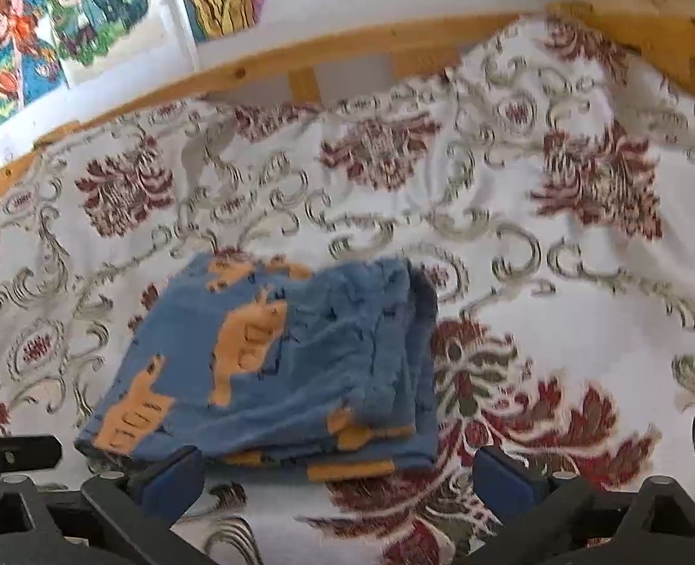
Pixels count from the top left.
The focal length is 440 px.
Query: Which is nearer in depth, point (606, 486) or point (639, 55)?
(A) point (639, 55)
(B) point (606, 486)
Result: (B)
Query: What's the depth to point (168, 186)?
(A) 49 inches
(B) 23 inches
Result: (B)
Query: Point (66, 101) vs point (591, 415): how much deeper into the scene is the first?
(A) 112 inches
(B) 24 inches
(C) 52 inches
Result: (B)
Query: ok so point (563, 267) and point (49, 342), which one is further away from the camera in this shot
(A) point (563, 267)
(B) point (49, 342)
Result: (B)
